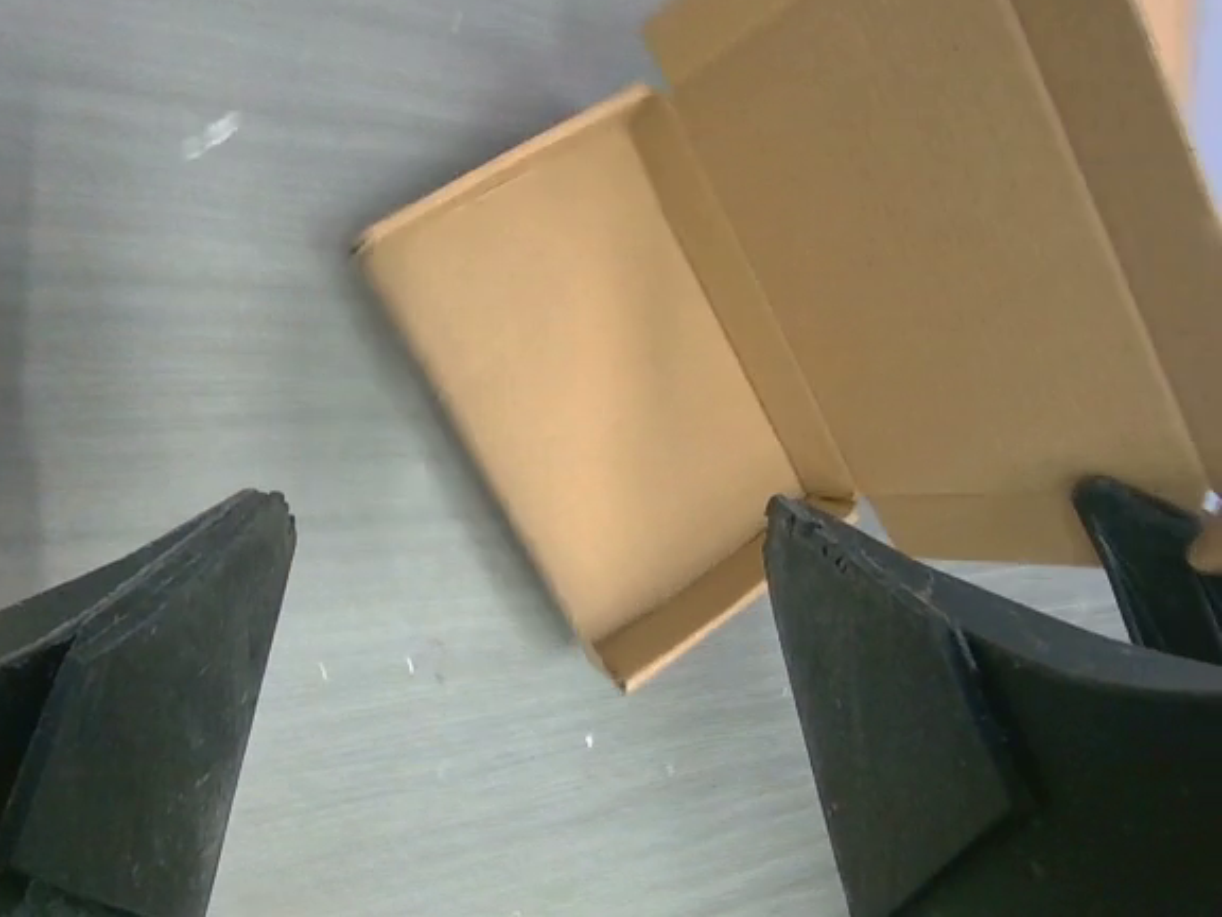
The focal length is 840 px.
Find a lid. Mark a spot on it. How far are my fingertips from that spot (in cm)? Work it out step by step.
Where the fingertips would meet: pixel (526, 514), depth ≈ 14.9 cm
Lid: pixel (921, 98), depth ≈ 24.8 cm
Forward = object depth − fingertip depth = 24.8 − 14.9 = 9.9 cm
Right of the fingertips ≈ 11.6 cm
Down from the fingertips ≈ -11.2 cm
Distance = √(forward² + right² + down²) = √(9.9² + 11.6² + (-11.2)²) = 18.9 cm
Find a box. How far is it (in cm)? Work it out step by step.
Pixel: (898, 257)
Opposite edges: (488, 480), (1172, 103)
Size in pixels = √((1172 − 488)² + (480 − 103)²) = 781 px
Actual size ≈ 25.2 cm
Depth = focal length × actual size ÷ size in pixels = 840 × 25.2 ÷ 781 = 27.1 cm
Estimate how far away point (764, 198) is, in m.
0.317
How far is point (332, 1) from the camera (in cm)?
32.3
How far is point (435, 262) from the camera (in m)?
0.335
